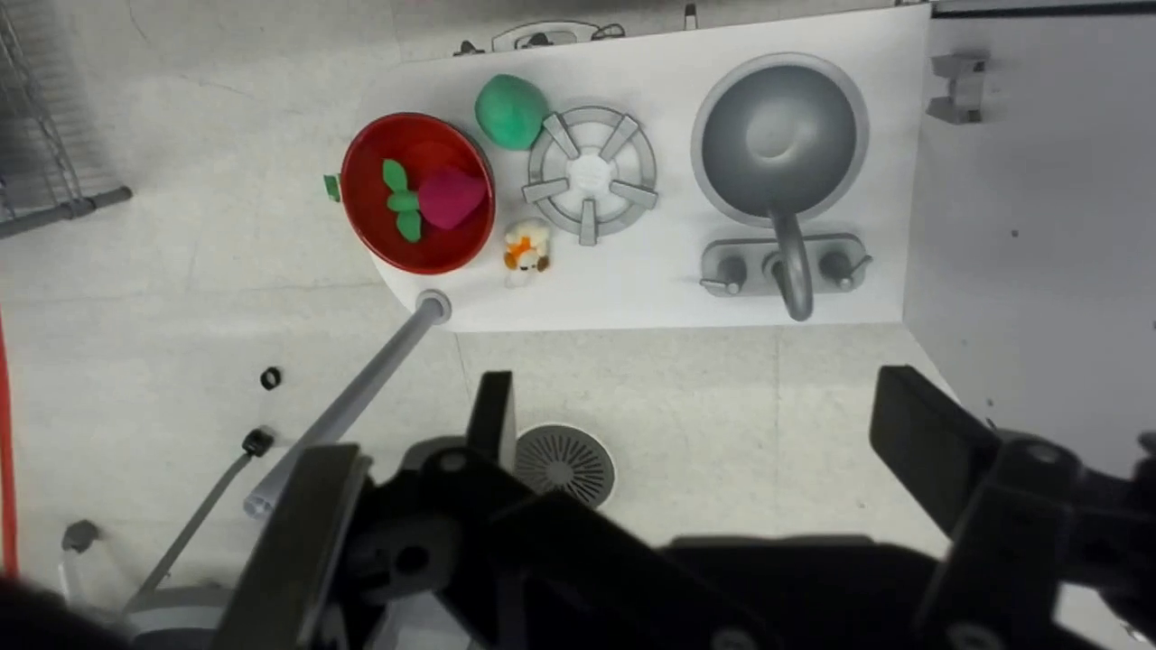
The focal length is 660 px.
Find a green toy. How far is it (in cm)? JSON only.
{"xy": [510, 113], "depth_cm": 62.1}
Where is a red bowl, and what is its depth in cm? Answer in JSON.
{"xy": [360, 221], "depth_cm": 67.9}
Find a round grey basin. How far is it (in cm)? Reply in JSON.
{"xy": [779, 135], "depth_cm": 63.8}
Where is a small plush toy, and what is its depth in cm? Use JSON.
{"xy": [528, 246], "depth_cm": 69.9}
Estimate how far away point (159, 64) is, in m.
1.199
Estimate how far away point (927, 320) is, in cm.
57.4
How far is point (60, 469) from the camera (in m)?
1.667
